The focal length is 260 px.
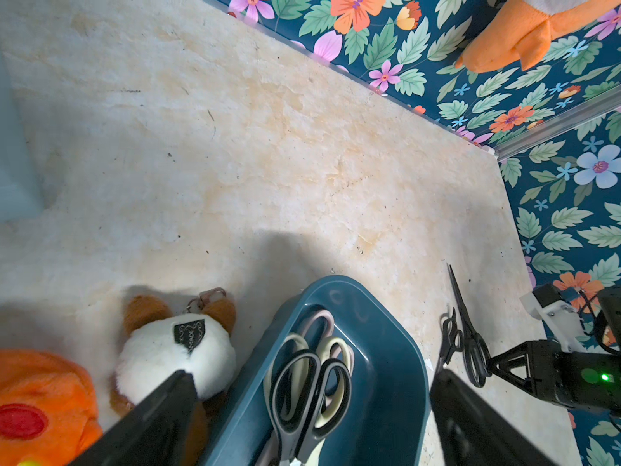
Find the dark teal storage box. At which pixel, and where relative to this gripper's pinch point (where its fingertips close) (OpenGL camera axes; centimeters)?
(385, 383), offset (7.4, -9.2, -16.6)

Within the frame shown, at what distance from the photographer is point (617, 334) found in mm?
251

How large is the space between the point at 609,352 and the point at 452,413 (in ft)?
1.15

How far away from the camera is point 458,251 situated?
1.531 feet

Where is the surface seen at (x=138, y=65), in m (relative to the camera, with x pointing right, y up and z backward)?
(-0.158, 0.145, -0.245)

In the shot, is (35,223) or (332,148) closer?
(35,223)

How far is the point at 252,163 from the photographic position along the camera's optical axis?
281mm

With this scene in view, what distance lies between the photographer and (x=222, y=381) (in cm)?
18.1

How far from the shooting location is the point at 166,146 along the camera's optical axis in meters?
0.24

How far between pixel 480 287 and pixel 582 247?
0.34 meters

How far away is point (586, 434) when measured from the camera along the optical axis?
0.55 metres

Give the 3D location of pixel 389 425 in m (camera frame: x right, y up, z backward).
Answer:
(0.072, -0.164, -0.233)

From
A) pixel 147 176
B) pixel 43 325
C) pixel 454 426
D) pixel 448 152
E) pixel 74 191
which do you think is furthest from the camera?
pixel 448 152

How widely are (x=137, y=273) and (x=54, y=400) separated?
0.09 meters

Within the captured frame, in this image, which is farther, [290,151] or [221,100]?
[290,151]

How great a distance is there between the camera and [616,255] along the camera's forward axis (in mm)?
543

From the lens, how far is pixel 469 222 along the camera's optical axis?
51.7 cm

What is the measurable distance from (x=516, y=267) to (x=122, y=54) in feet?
2.52
